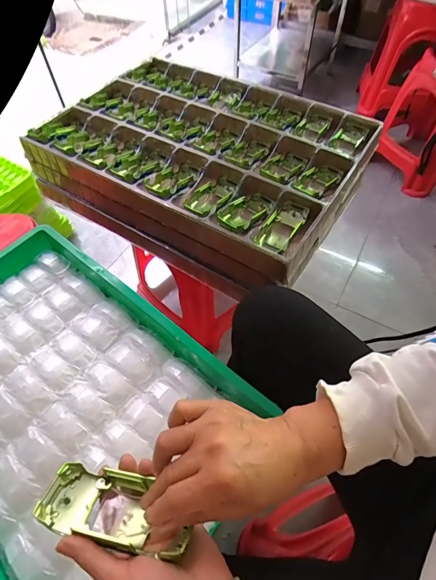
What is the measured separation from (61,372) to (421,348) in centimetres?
47.2

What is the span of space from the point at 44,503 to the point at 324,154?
0.72 metres

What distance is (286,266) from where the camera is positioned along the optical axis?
54.5cm

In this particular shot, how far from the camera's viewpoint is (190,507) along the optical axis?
0.25 metres

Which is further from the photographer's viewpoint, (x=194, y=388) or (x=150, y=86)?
(x=150, y=86)

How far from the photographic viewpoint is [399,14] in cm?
172.5

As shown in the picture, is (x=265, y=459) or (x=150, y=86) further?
(x=150, y=86)

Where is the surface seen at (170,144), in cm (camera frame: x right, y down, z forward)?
(-9.9, -30.6, 72.1)

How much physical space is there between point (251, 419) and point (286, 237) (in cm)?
39.9

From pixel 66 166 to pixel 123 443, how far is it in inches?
22.05

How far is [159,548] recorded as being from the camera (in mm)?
283

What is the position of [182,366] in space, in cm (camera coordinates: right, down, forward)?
(-5.6, 12.0, 54.2)

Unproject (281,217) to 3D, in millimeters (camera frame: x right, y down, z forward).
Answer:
(117, -133, 629)

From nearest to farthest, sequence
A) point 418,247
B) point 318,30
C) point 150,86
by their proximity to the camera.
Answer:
1. point 150,86
2. point 418,247
3. point 318,30

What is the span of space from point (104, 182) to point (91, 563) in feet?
1.98

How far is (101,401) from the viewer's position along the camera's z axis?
1.599 feet

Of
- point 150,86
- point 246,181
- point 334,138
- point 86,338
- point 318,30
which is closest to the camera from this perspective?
point 86,338

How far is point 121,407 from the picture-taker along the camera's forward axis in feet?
1.61

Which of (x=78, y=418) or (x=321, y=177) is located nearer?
(x=78, y=418)

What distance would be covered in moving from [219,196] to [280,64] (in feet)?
7.59

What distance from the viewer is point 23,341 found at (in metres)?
0.55

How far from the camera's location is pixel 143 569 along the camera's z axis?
0.828ft

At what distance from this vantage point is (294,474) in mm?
267
